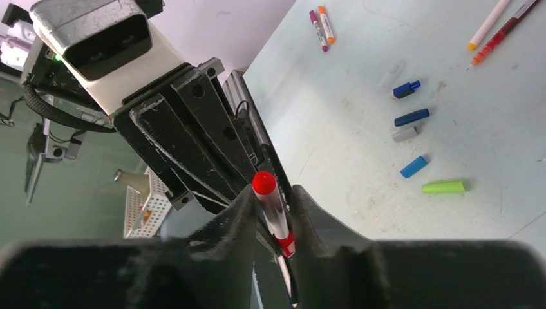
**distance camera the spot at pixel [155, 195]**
About 834 mm from the camera.

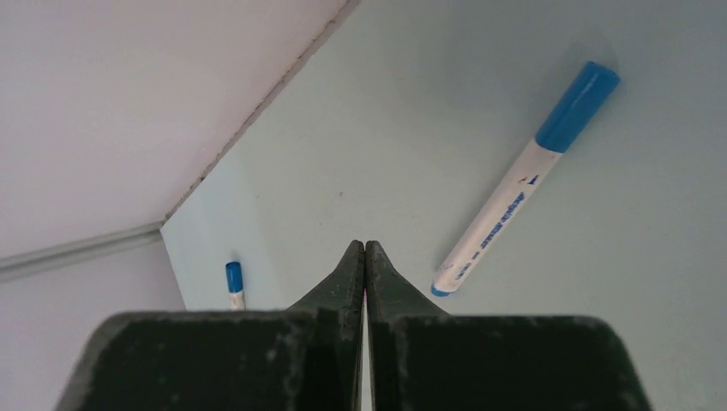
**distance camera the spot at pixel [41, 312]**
About 557 mm from the camera.

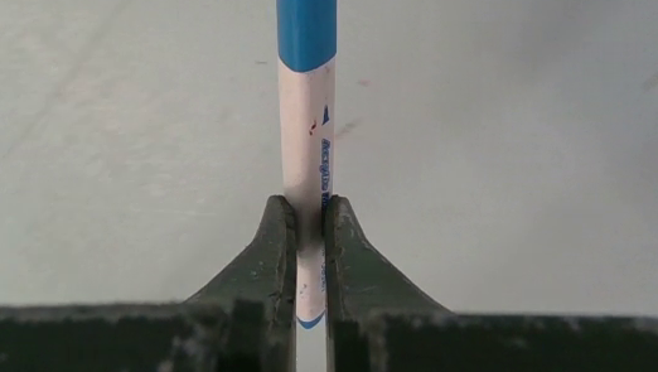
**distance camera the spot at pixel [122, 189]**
About 271 mm from the camera.

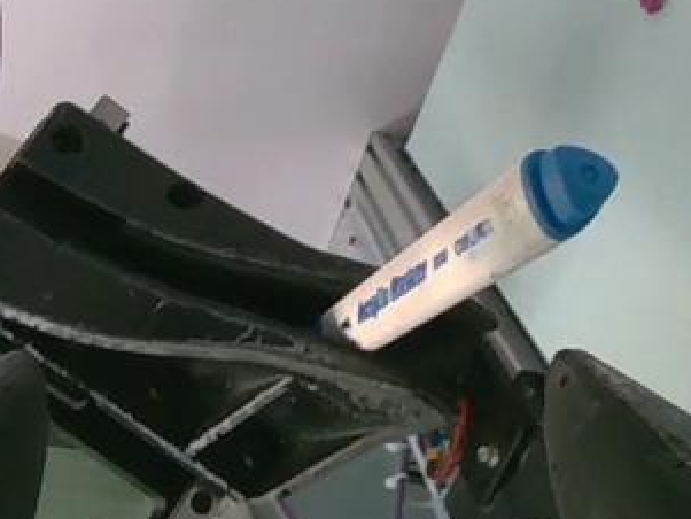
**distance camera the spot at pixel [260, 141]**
About 911 mm from the camera.

